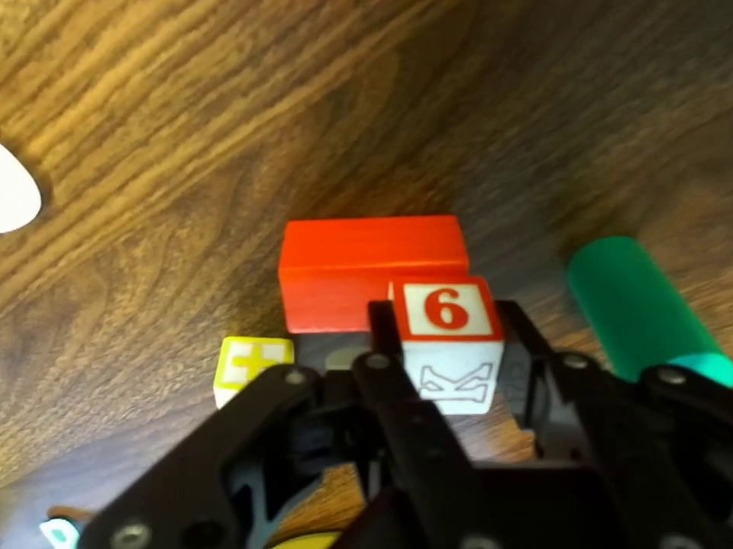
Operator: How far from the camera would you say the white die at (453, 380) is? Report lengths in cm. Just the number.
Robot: 15.8
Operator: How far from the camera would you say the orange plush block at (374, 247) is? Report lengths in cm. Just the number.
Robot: 17.8
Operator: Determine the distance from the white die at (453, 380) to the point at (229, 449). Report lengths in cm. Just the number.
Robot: 7.9
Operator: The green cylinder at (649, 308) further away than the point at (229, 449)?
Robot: Yes.
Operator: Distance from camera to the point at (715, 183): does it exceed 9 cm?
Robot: Yes.
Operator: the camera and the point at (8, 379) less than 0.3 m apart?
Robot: Yes.
